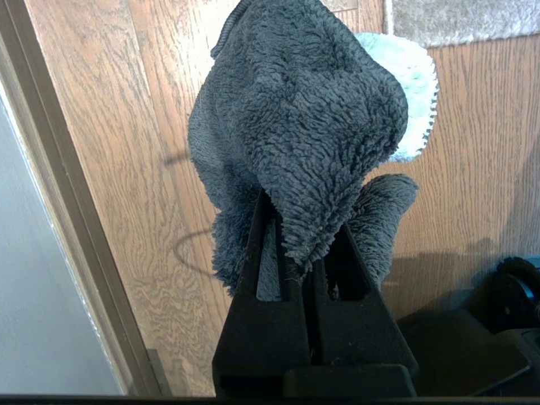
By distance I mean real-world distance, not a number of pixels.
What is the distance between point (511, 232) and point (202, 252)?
445 millimetres

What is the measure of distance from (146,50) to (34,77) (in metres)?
0.130

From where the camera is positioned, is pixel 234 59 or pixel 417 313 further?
pixel 417 313

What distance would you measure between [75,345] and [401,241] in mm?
465

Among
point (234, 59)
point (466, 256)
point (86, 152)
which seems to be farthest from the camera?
point (466, 256)

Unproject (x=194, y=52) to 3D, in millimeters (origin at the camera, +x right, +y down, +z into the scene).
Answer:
(-89, -177, 434)

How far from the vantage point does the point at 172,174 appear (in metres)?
0.494

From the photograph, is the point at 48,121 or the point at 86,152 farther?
the point at 86,152

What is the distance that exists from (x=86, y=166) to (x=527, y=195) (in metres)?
0.598

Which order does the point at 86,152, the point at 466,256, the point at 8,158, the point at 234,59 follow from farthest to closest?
1. the point at 466,256
2. the point at 86,152
3. the point at 8,158
4. the point at 234,59

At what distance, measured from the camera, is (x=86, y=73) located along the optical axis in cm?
44.1

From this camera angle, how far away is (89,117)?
1.516 ft

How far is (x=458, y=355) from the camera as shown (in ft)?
1.424

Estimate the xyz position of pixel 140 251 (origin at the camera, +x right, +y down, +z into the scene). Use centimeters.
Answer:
(-19.3, 7.3, 54.1)

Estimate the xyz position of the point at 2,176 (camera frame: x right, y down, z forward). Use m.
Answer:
(-0.276, -0.026, 0.371)

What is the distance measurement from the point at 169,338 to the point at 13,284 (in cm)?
29.0

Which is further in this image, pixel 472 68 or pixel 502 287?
pixel 502 287

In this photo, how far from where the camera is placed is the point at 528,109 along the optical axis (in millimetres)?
458

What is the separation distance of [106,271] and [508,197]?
571 millimetres

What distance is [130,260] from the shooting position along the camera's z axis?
1.791ft

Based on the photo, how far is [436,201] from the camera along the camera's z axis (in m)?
0.507

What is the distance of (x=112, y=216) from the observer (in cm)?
51.7

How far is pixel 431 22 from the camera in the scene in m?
0.415
